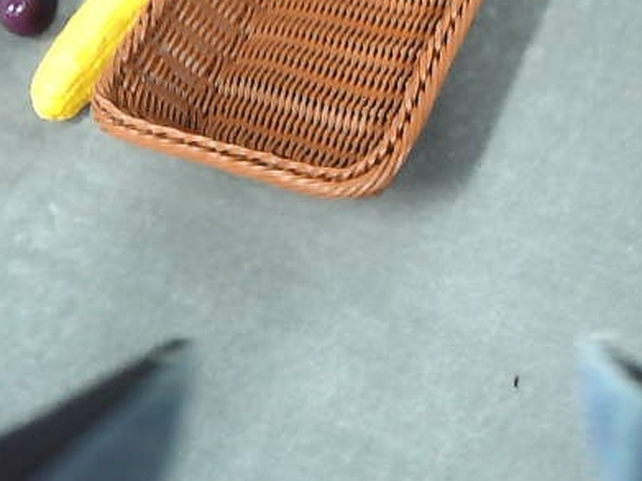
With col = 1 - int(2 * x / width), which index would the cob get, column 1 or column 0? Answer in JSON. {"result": "column 1"}
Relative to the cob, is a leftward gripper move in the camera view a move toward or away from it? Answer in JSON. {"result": "toward"}
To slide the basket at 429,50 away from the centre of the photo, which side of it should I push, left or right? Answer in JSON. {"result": "left"}
